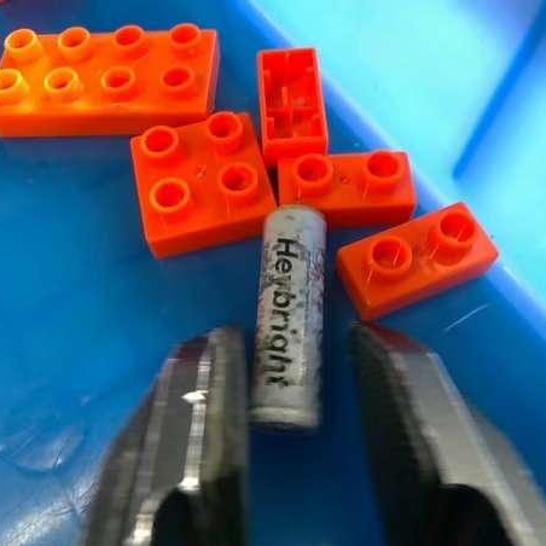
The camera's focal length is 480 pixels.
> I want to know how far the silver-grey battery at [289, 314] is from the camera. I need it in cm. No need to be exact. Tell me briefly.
From where the picture was taken, the silver-grey battery at [289, 314] is about 9 centimeters away.
